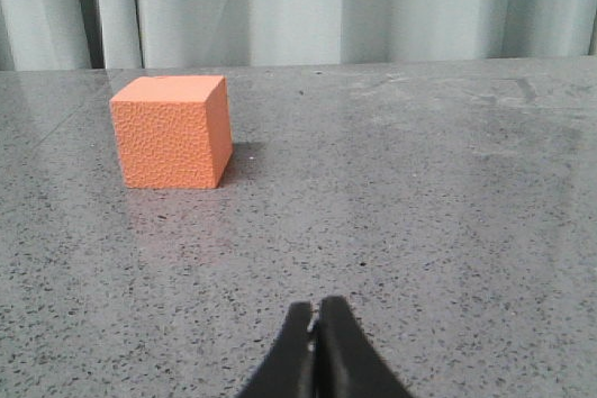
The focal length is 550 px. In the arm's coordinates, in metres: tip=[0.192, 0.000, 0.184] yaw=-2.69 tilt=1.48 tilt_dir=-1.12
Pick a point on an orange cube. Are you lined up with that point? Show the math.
Orange cube: pixel (171, 132)
Where the gripper would land if lowered vertically: below the picture
Offset right in the picture ~ -0.095 m
Offset up in the picture ~ 0.235 m
Picture right, in the arm's axes = (cos(yaw), sin(yaw)) = (cos(-2.69), sin(-2.69)) = (-0.900, -0.436)
Picture up, in the arm's axes = (-sin(yaw), cos(yaw)) = (0.436, -0.900)
Move = offset right * picture right + offset up * picture up = -0.095 * (-0.900, -0.436) + 0.235 * (0.436, -0.900) = (0.188, -0.170) m
Goal = tip + move = (0.192, 0.000) + (0.188, -0.170) = (0.380, -0.170) m
Length of the move = sqrt(0.188**2 + (-0.170)**2) = 0.253 m
Lined up (within 0.02 m)? 0.253 >= 0.02, so no
